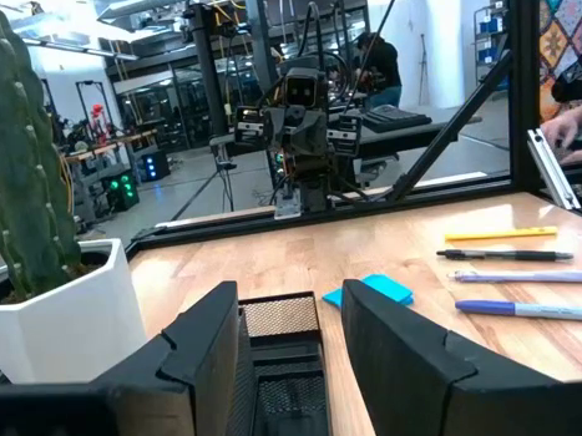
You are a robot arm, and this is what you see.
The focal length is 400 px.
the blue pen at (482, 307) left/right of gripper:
right
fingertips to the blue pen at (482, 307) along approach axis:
25 centimetres
